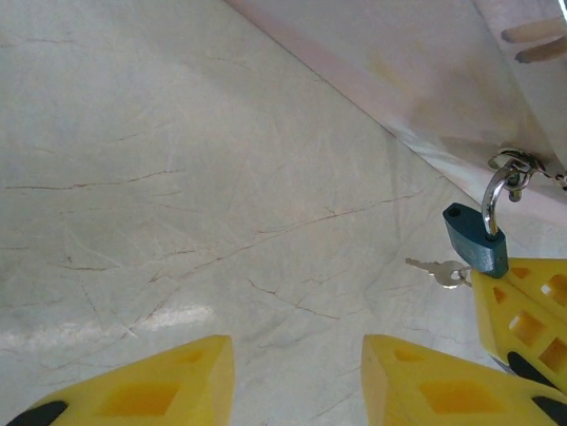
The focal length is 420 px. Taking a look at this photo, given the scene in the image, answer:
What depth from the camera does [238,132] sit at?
5.17 inches

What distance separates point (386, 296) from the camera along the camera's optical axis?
0.21m

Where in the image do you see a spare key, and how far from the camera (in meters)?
(440, 270), 0.229 meters

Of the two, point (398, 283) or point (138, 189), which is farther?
point (398, 283)

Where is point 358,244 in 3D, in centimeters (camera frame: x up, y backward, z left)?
(-1.4, -18.4, -3.3)

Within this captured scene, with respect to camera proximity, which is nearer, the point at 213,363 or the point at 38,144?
the point at 213,363

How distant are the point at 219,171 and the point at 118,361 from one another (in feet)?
0.21

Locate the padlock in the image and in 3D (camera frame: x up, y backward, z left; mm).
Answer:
(476,241), at (-10, -147, -70)

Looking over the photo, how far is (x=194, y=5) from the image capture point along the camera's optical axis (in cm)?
11.2

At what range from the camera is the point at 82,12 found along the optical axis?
0.10 meters

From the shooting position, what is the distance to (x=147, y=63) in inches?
4.28

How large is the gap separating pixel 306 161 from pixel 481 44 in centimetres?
8.0

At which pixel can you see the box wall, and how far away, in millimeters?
(407, 40), 92 millimeters

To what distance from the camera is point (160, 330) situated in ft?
0.43

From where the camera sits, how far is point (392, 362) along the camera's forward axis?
0.07m

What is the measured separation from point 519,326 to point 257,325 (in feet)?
0.33

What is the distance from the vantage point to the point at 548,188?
15.4 cm

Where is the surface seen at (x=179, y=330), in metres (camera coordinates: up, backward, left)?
(-0.038, -0.137, 0.034)

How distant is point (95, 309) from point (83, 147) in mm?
46

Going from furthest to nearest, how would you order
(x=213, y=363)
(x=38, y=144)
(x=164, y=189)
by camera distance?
1. (x=164, y=189)
2. (x=38, y=144)
3. (x=213, y=363)
